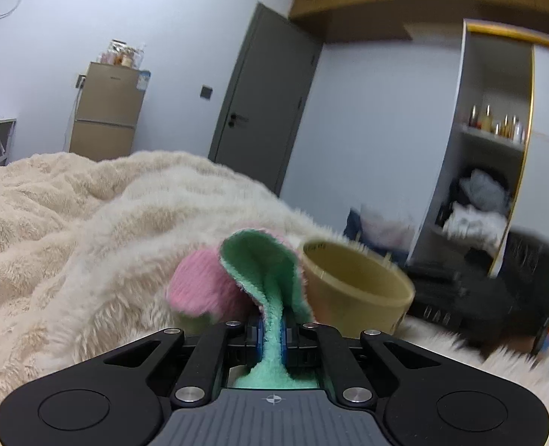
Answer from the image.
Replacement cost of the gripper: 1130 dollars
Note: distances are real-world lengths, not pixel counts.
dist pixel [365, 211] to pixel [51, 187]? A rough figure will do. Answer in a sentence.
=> A string stretched from pixel [365, 211] to pixel [51, 187] would measure 1.5 m.
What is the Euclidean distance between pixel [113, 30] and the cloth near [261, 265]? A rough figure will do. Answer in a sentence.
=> As the crow flies, pixel [113, 30] to the cloth near [261, 265] is 2.1 m.
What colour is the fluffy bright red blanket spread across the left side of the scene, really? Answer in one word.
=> Cream
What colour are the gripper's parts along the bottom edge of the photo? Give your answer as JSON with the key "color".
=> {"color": "black"}
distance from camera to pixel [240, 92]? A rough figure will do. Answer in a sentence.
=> The distance from the camera to pixel [240, 92] is 2.1 m.
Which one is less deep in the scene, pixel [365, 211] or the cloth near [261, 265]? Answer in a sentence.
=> Comparing pixel [365, 211] with the cloth near [261, 265], the nearer to the camera is the cloth near [261, 265].
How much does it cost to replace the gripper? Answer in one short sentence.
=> Replacing the gripper costs 1130 dollars.
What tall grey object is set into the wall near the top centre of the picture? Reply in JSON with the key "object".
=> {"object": "door"}
